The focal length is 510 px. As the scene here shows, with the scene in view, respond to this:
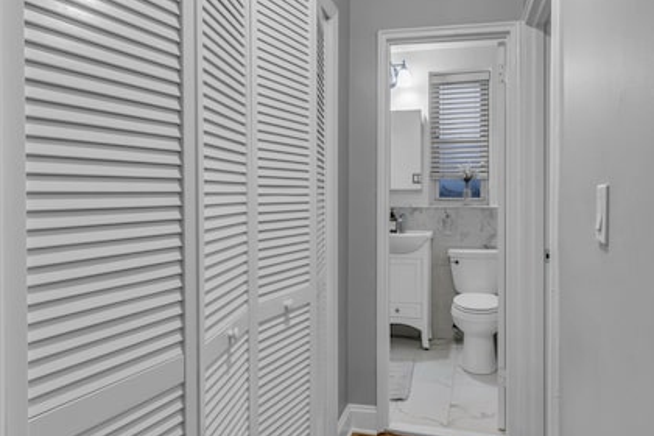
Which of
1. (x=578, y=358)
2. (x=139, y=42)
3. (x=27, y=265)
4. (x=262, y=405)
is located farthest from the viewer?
(x=262, y=405)

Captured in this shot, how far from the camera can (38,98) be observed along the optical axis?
0.76 meters

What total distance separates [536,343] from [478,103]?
2.57 metres

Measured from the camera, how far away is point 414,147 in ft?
15.1

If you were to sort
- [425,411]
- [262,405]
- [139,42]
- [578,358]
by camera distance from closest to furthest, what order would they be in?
[139,42] → [578,358] → [262,405] → [425,411]

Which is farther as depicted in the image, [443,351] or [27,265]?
[443,351]

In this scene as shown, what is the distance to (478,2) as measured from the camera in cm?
266

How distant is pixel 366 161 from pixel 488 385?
6.17 feet

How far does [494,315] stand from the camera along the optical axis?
357 centimetres

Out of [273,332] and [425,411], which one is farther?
[425,411]

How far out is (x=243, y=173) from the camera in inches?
61.4

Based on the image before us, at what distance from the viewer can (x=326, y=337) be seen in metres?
2.43

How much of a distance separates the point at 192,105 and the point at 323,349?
4.96ft

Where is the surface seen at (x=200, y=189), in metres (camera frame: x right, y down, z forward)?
(-0.29, -0.07, 1.19)

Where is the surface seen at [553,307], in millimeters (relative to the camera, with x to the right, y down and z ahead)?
(767, 302, 1698)

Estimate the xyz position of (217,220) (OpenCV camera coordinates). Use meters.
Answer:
(-0.29, 0.01, 1.37)

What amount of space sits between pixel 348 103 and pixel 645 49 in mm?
2076

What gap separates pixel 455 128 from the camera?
4578 millimetres

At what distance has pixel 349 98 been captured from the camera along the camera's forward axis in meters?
2.82

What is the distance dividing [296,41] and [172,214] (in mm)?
1081

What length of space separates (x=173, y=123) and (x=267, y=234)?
0.71m

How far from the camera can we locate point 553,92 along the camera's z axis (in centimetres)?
165

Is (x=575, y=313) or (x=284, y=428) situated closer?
(x=575, y=313)
